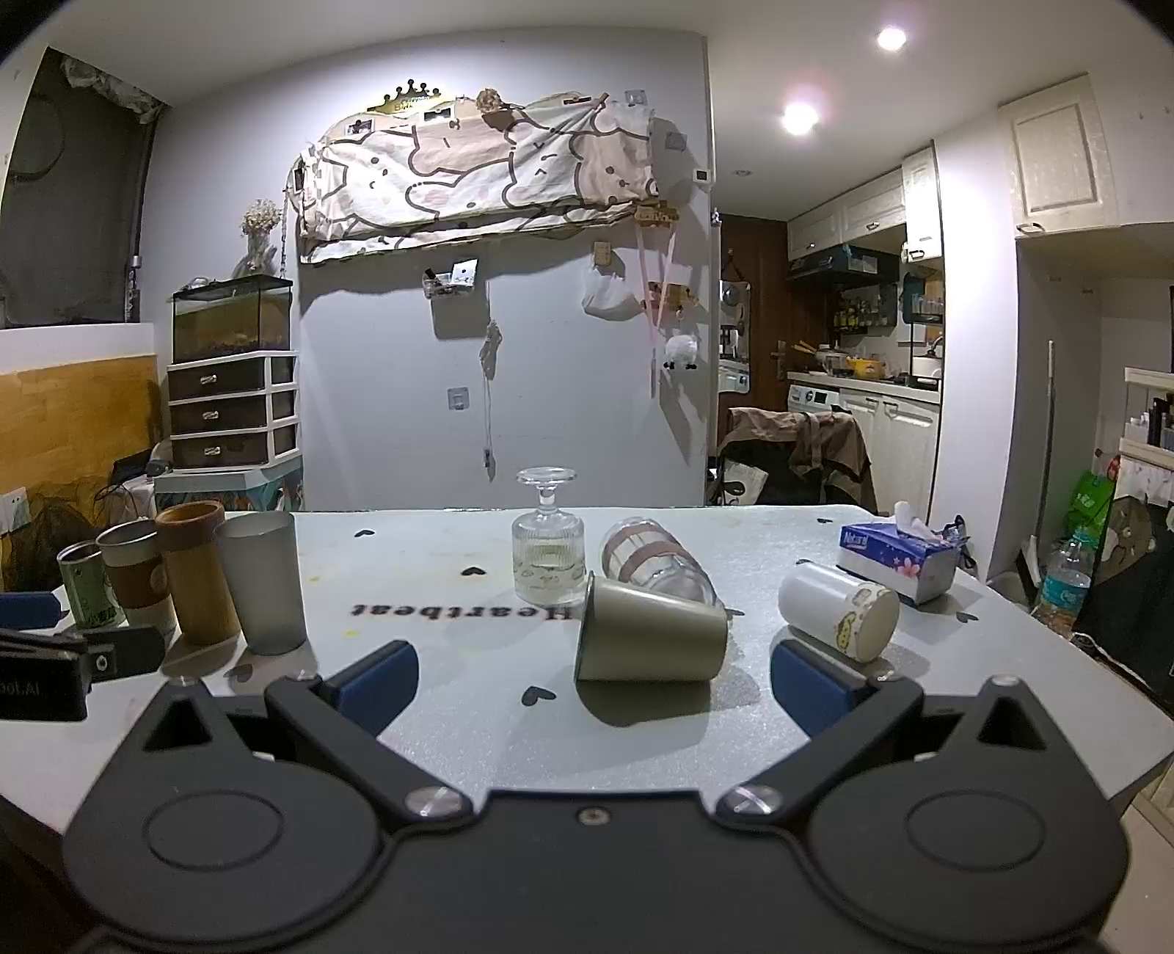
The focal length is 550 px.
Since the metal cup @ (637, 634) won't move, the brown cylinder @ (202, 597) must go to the right in the image to meet it.
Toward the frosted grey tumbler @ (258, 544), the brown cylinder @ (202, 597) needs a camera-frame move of 9 cm right, 5 cm up and 2 cm back.
